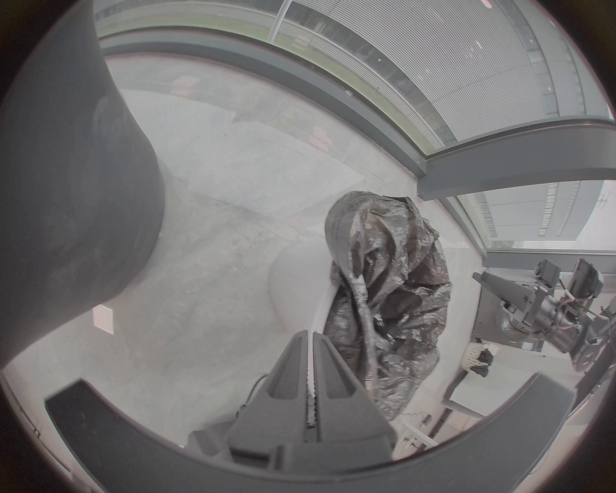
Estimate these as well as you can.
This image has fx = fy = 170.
Q: What is the true 3D distance from the spot at pixel 252,197 to the spot at pixel 387,318? Roughly is fine.
A: 33 cm
Q: How far into the scene is the spot at pixel 172,248, counting from the camera? Roughly is fine.
A: 25 cm
Q: Compute the depth of the spot at pixel 300,98 in camera coordinates. Roughly is fine.
A: 35 cm
Q: Would you say the spot at pixel 355,134 or the spot at pixel 287,236 is farther from the camera?
A: the spot at pixel 355,134
Q: Please report the distance between the lens and the spot at pixel 387,318. Roughly is fine.
A: 24 cm
Q: Is the separation between the spot at pixel 252,197 and the camera under 20 cm?
A: no
